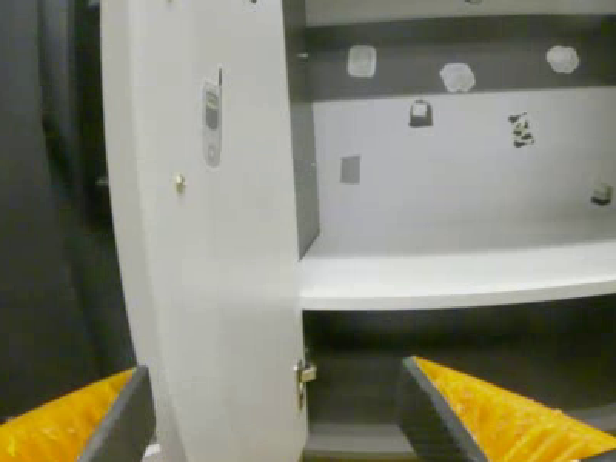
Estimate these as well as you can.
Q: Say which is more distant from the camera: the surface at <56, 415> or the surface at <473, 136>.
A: The surface at <473, 136>
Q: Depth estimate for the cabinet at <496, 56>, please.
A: Approx. 59.8cm
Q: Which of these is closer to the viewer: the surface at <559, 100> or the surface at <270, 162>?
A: The surface at <270, 162>
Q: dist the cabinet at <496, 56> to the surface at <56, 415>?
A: Approx. 66.8cm
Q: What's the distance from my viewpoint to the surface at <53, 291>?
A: Approx. 89.9cm
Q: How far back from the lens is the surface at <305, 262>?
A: Approx. 53.4cm
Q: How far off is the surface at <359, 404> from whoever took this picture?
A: Approx. 52.7cm
